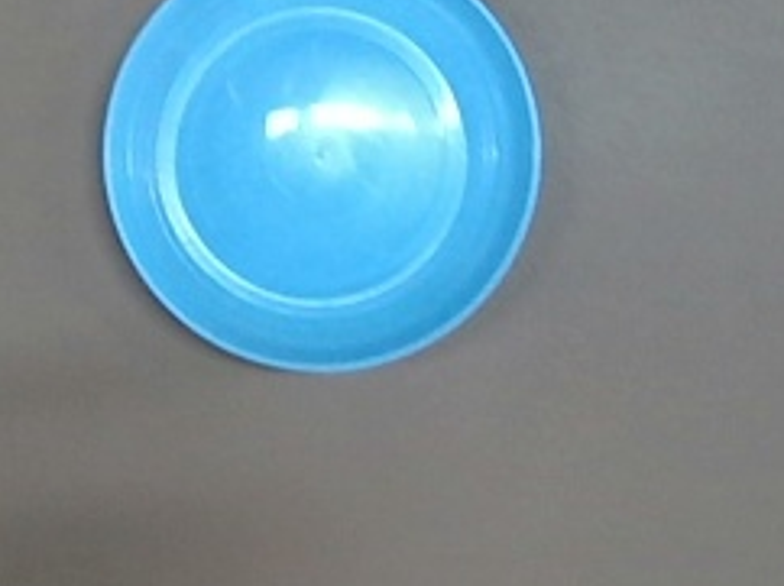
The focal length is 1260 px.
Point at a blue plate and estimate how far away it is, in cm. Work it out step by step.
Pixel: (322, 147)
Edge pixels: (105, 153), (539, 153)
Size in pixels = 539 − 105 = 434 px
Real size ≈ 19.8 cm
Distance from the camera = focal length × real size ÷ size in pixels = 1260 × 19.8 ÷ 434 = 57.5 cm
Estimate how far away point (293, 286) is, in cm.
59.0
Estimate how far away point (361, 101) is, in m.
0.58
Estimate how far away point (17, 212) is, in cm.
59.6
